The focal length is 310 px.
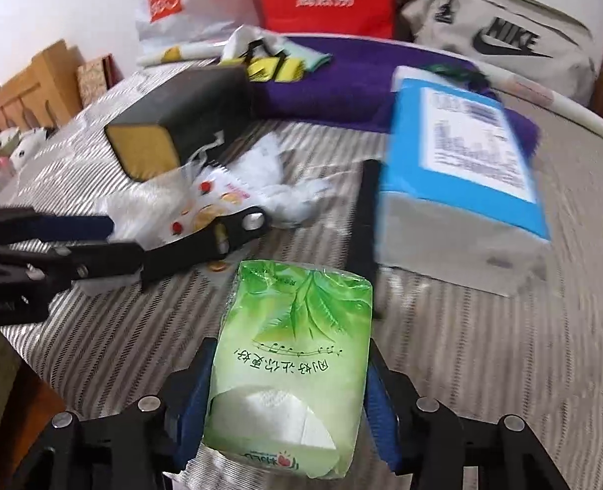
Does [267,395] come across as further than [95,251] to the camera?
No

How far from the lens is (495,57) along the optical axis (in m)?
0.34

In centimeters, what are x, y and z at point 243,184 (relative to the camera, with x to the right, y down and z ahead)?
(-3.7, -4.0, 19.5)

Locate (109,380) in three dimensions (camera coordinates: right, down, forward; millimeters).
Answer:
(-108, 75, 136)

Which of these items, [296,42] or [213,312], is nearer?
[213,312]

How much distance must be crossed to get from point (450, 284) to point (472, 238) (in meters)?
0.04

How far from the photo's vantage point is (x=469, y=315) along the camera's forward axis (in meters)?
0.15

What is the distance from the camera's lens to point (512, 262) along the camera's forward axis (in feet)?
0.43

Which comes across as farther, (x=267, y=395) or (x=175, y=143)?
(x=175, y=143)

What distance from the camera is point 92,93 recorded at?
2.349ft

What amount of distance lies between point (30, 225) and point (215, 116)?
16.1 cm

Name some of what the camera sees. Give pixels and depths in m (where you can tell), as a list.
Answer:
- green tissue pack [290, 371]: 0.093 m
- NIKE bag [502, 33]

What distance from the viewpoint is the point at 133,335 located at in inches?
6.05

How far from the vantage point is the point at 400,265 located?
166 millimetres

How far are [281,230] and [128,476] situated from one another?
163 millimetres

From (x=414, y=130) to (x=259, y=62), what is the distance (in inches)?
10.02

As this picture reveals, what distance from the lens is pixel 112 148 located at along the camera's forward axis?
0.713 feet

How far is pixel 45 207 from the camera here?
0.24 metres
